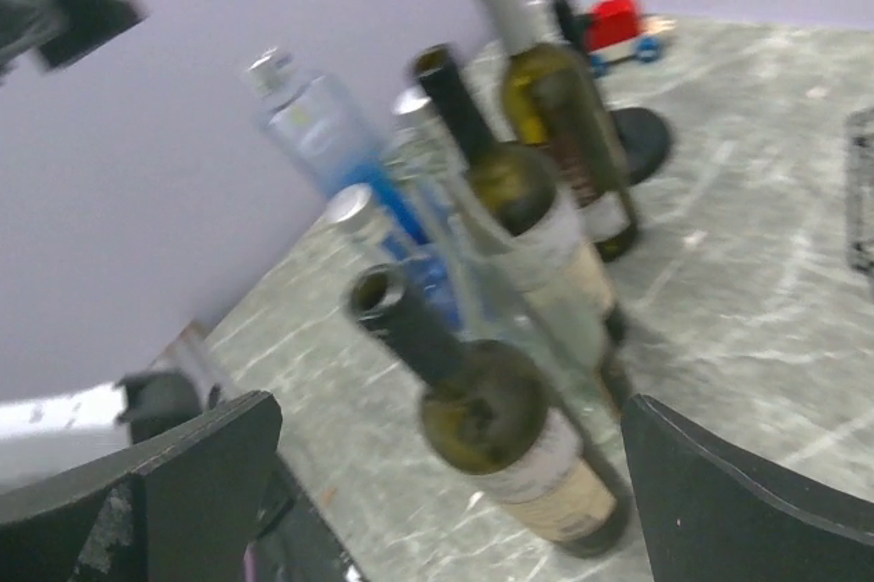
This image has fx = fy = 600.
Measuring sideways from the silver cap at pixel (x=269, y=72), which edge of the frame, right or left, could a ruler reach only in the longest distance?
Right.
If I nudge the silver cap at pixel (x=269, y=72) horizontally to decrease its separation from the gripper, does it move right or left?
Right.
